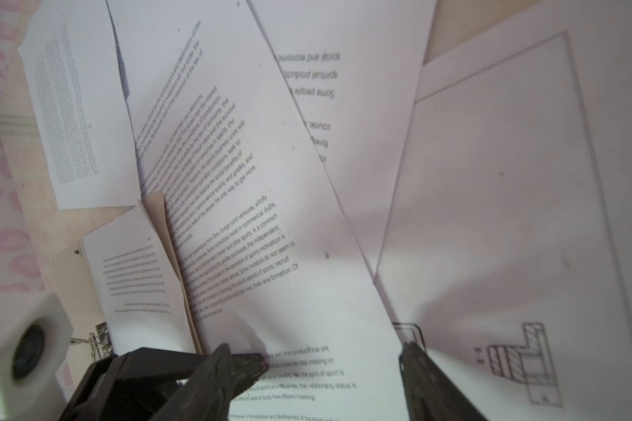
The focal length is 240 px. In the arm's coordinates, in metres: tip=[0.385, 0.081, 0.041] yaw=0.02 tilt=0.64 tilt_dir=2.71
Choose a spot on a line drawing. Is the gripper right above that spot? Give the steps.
Line drawing: at (522, 364)
Where the gripper would land: (347, 316)
Gap right in the picture ≈ 0.066 m
Gap up in the picture ≈ 0.005 m (measured parallel to the ground, though from here the point appears below the landing spot)
Picture right, in the arm's axes = (cos(yaw), sin(yaw)) = (cos(0.02), sin(0.02)) = (1.000, 0.020)
Picture up, in the arm's axes = (-sin(yaw), cos(yaw)) = (-0.020, 1.000)
Move = gap right × picture right + gap up × picture up = 0.066 × (1.000, 0.020) + 0.005 × (-0.020, 1.000) = (0.066, 0.006) m
Goal = tip + move = (0.385, 0.081) + (0.066, 0.006) = (0.451, 0.087) m
Distance to move = √(0.066² + 0.006²) = 0.066 m
Lined up (within 0.02 m)? 0.066 ≥ 0.02, so no
